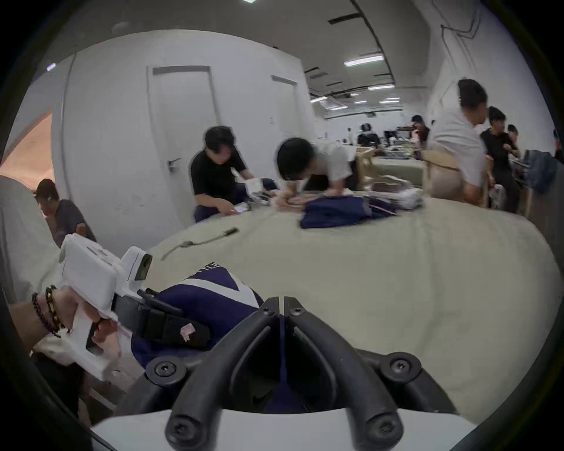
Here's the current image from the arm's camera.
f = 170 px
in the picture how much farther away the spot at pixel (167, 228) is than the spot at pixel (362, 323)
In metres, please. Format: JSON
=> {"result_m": 1.26}
